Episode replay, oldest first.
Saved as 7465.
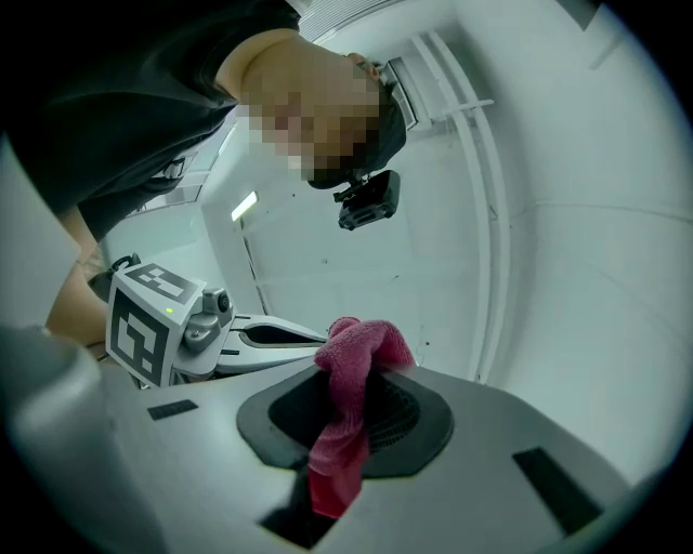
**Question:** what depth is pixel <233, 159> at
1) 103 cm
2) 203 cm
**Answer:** 2

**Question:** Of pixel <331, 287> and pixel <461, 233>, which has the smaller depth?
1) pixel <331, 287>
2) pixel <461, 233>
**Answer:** 2

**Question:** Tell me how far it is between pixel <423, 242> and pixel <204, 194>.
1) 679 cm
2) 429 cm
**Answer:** 2

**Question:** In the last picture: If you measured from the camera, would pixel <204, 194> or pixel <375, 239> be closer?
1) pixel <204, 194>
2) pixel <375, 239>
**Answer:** 2

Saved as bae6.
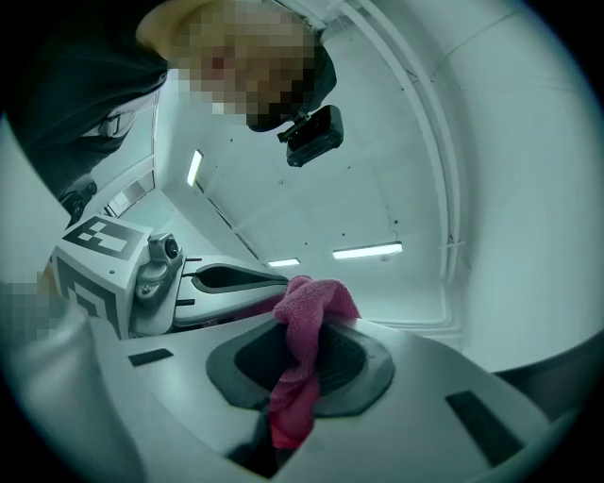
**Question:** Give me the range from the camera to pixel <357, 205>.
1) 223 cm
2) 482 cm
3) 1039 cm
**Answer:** 1

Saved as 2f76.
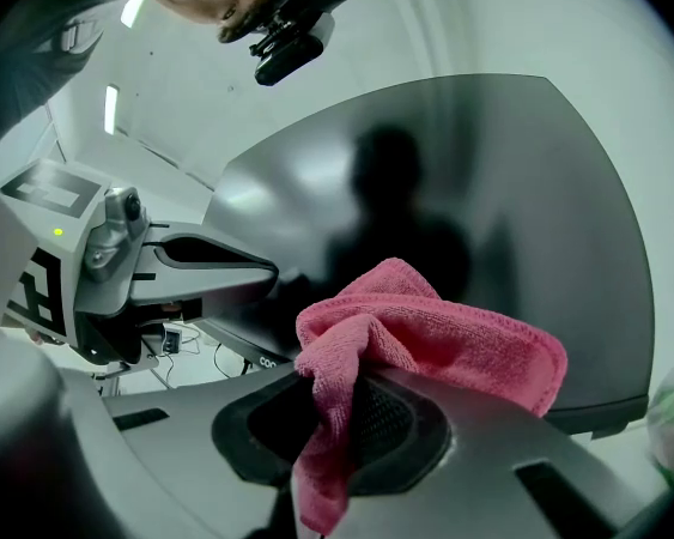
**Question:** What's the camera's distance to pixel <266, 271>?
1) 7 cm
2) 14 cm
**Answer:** 2

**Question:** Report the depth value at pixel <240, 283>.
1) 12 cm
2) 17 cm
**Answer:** 1

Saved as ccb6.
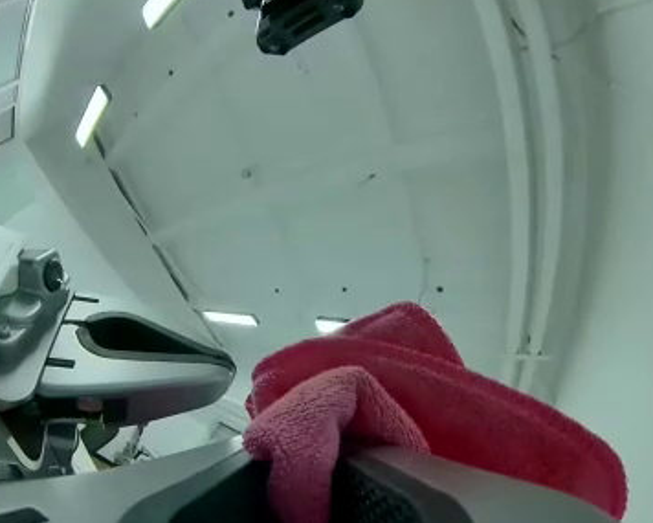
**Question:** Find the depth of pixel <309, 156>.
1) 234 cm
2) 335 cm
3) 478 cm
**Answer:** 1

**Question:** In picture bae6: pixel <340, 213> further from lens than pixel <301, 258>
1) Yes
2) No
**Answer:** 2

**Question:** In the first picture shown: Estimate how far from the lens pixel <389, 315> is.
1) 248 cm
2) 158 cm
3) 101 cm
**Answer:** 1

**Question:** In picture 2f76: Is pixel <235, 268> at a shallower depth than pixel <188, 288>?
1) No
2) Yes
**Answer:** 1

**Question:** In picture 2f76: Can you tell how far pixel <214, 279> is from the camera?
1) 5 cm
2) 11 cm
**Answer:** 2

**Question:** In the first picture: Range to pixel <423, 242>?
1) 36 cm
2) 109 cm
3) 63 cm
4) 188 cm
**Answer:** 4

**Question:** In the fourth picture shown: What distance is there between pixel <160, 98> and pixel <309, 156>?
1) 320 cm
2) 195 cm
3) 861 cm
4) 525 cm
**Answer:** 2

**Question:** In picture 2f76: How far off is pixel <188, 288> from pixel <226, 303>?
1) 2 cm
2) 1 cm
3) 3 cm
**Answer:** 3

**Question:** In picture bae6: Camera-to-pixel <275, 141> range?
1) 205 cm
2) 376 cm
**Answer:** 1

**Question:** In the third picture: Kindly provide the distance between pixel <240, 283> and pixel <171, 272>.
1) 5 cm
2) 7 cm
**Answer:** 1

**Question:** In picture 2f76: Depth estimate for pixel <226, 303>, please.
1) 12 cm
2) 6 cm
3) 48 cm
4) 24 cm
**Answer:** 1

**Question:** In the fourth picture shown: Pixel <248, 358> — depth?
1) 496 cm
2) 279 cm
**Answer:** 1

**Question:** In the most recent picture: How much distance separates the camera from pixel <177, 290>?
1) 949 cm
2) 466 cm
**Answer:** 2

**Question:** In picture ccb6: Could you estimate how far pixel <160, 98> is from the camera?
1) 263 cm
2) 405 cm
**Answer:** 1

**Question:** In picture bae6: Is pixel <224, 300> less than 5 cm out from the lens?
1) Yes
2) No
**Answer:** 2

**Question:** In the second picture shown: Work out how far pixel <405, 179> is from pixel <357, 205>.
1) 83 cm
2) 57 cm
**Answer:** 1

